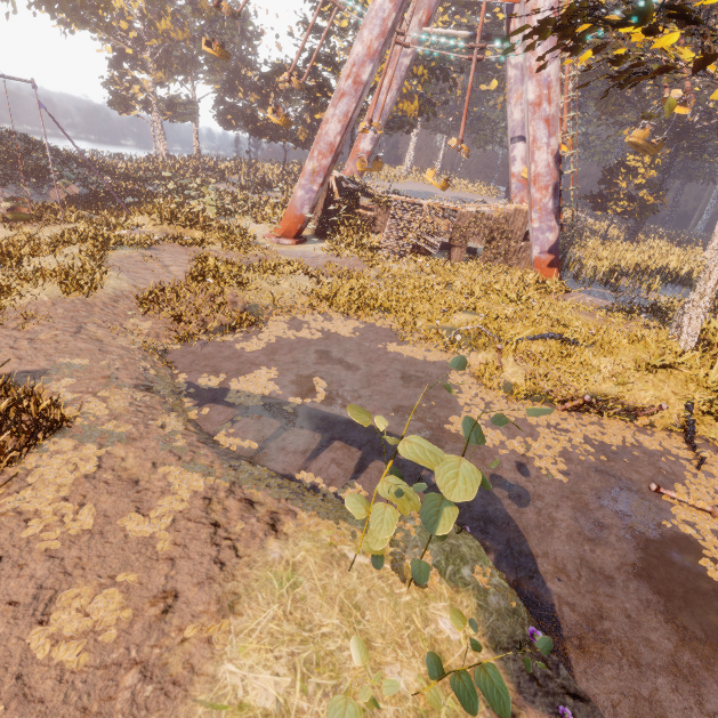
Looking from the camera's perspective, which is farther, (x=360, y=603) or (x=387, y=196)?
(x=387, y=196)

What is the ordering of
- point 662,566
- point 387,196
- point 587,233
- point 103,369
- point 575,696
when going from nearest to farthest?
point 575,696
point 662,566
point 103,369
point 387,196
point 587,233

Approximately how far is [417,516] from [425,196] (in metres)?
48.2

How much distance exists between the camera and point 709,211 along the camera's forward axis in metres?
63.4

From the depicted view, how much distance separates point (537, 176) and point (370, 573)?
1958 centimetres

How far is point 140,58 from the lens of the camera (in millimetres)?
46692

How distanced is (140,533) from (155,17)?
53.8 m

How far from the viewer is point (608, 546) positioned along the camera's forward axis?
6001mm

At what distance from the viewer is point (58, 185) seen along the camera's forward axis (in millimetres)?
26995

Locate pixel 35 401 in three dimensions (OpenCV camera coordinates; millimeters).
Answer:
(-5310, 696, 6038)

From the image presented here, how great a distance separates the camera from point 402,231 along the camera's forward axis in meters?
22.7

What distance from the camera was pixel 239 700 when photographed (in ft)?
11.0

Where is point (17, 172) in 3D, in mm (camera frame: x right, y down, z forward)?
(-23436, -12776, 25158)

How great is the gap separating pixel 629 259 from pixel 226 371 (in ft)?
114

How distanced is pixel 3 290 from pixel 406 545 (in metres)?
11.7

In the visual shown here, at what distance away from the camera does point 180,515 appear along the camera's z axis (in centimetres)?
492

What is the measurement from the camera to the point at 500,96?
51.9 m

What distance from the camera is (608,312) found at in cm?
1586

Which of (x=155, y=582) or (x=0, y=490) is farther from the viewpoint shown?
(x=0, y=490)

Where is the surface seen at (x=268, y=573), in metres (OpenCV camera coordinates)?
(-1.09, 2.61, 4.46)

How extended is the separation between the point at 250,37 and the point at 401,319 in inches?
2349

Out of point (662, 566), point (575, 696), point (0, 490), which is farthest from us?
point (662, 566)

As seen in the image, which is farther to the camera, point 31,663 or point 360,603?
point 360,603
